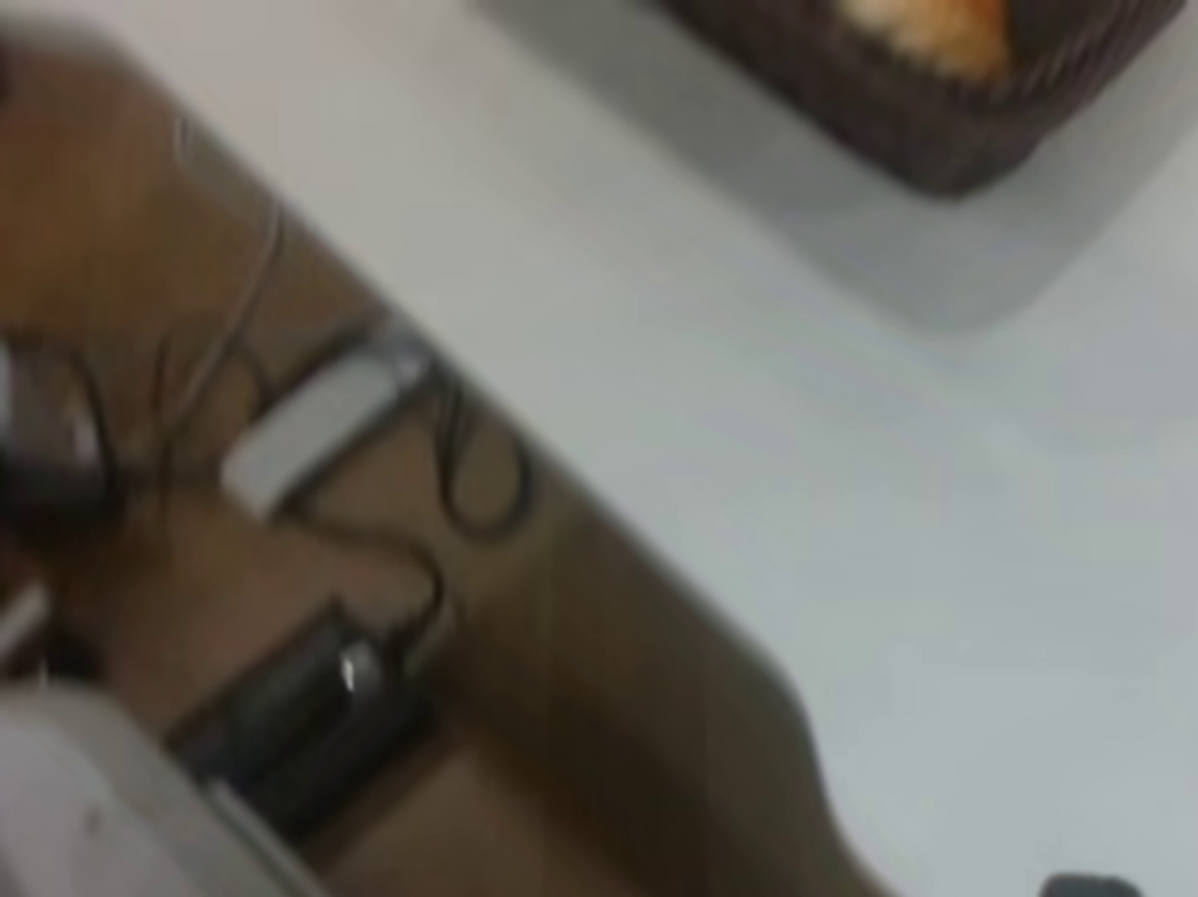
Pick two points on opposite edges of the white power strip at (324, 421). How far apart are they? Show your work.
True size ≈ 7.2 cm
Edges: (297, 390), (348, 448)
Size in pixels = sqrt((348 - 297)^2 + (448 - 390)^2) = 77 px
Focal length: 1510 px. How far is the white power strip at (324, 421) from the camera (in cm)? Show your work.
Depth = focal length * true size / size in pixels = 1510 * 7.2 / 77 = 141.2 cm
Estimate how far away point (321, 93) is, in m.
0.498
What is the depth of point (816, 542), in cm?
44.6
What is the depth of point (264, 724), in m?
1.276
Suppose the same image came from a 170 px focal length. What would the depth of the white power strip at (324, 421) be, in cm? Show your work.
Depth = focal length * true size / size in pixels = 170 * 7.2 / 77 = 15.9 cm
